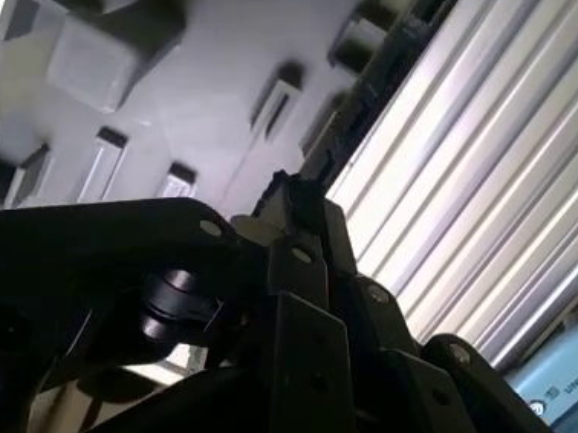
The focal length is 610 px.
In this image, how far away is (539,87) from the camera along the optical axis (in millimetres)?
366

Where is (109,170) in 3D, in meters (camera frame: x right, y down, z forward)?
(-0.110, -0.028, 0.370)

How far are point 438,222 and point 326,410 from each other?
34.1 cm

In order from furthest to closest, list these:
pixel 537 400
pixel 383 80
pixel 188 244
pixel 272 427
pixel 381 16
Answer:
1. pixel 537 400
2. pixel 381 16
3. pixel 383 80
4. pixel 188 244
5. pixel 272 427

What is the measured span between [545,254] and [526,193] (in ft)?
0.164

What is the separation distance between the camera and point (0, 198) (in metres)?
0.355

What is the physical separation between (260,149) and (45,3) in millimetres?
141

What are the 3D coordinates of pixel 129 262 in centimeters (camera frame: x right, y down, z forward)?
(-2.4, 0.7, 9.2)

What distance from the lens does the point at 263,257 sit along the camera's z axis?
11.6 centimetres

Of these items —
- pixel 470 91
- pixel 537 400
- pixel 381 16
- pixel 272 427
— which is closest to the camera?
pixel 272 427

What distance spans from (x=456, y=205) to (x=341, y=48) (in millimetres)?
131

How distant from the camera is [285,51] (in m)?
0.350

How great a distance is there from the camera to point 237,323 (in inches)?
4.33

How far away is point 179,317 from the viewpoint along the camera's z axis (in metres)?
0.104

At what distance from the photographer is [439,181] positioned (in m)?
0.392

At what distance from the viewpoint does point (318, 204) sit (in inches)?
5.86

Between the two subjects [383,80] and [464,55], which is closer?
[383,80]

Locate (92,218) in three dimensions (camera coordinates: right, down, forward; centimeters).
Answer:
(-3.1, 0.0, 9.5)

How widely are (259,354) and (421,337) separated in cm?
37.5

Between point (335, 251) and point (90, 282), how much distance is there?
5.9 cm

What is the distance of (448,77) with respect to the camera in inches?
14.30

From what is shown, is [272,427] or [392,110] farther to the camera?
[392,110]

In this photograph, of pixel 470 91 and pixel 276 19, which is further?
pixel 470 91
